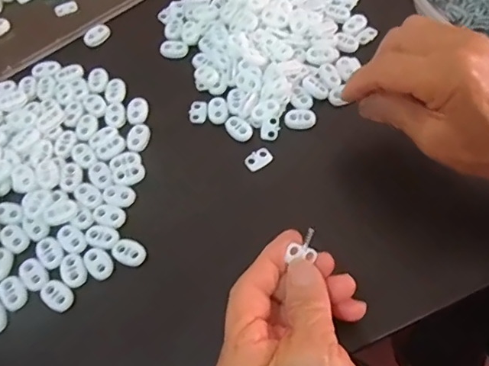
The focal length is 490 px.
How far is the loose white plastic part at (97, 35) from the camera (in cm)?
41.3
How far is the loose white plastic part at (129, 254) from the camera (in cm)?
31.9
